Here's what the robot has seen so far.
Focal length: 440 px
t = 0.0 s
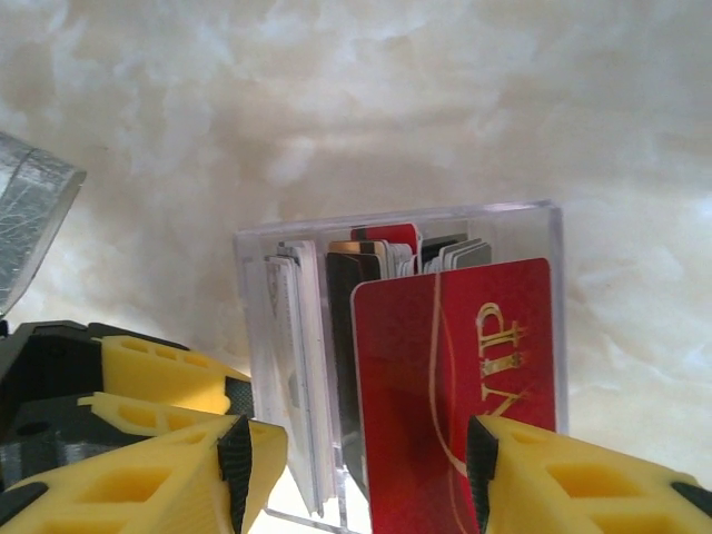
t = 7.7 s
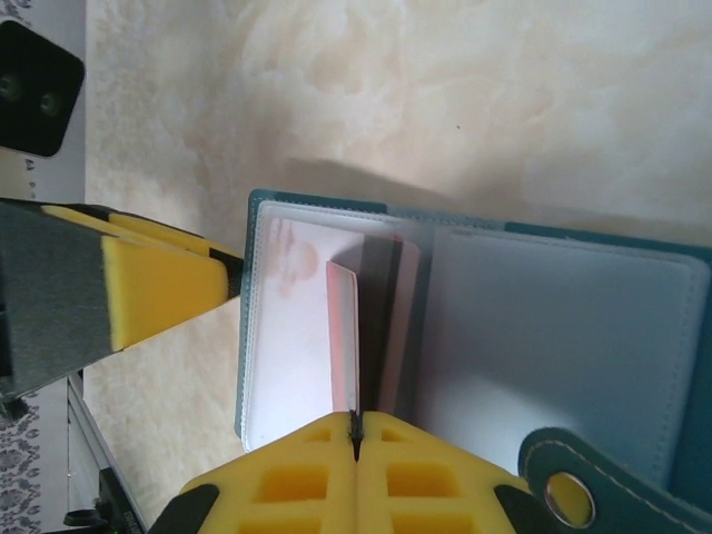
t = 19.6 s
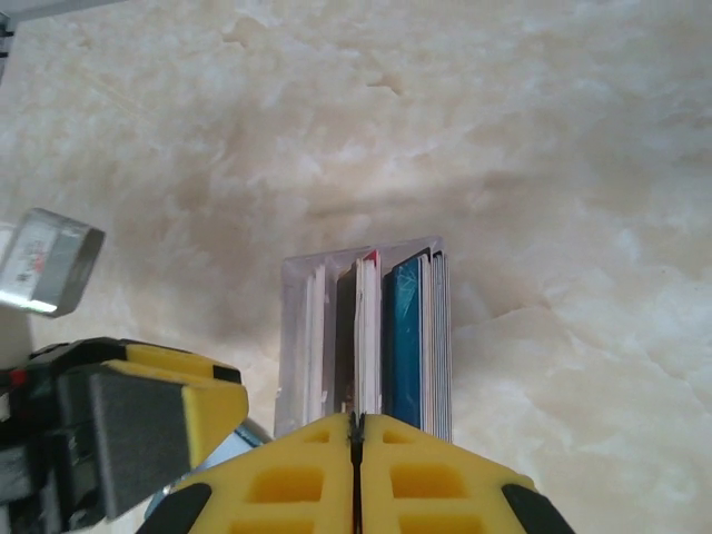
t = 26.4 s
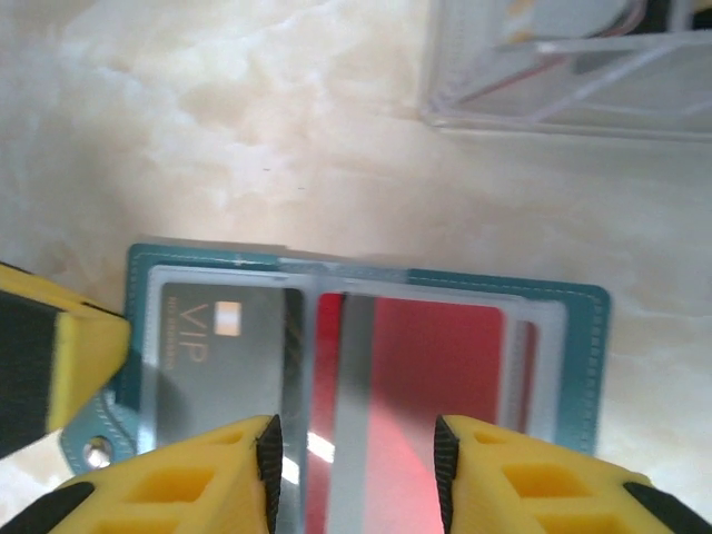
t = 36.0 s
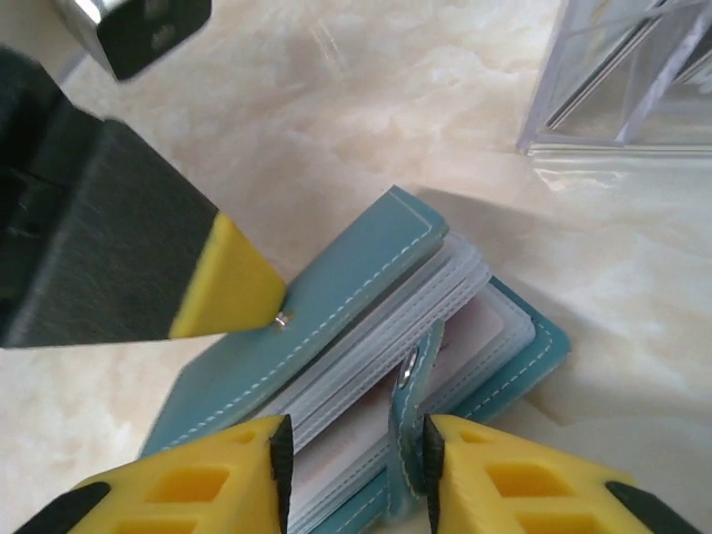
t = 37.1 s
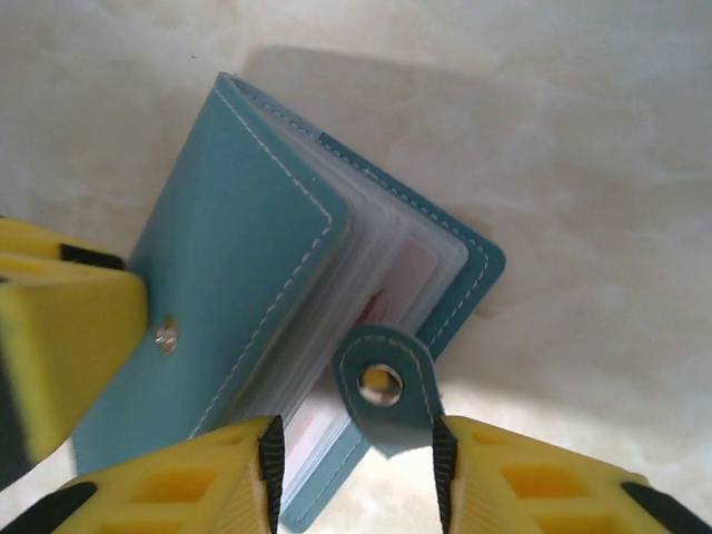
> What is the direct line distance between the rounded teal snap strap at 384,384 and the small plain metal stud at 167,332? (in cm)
5.2 centimeters
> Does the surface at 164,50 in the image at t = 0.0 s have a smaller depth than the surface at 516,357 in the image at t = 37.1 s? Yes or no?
no
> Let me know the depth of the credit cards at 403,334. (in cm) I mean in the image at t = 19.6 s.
20.1 centimeters
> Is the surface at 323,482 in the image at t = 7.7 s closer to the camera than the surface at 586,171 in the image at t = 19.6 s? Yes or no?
yes
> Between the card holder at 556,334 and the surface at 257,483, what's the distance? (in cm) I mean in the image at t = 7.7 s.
6.9 centimeters
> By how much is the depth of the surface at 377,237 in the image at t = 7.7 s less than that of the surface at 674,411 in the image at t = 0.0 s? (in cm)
2.9 centimeters
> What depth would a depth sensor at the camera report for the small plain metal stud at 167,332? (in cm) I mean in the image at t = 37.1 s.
10.3 centimeters
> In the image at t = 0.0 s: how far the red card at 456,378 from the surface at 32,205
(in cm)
11.0 centimeters
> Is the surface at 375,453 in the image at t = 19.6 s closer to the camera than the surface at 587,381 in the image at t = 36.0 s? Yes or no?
yes
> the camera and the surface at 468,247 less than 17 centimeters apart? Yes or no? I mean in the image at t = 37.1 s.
yes
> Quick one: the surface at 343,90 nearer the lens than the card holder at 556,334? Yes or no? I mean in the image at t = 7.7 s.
no
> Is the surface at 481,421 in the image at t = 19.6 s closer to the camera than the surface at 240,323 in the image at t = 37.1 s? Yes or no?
no
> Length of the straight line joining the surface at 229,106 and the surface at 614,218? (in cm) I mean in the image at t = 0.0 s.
16.3 centimeters
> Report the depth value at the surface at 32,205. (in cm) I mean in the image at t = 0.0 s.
10.4 centimeters
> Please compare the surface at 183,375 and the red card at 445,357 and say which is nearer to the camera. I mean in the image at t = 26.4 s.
the red card at 445,357
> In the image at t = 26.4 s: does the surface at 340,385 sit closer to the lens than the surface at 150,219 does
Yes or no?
yes
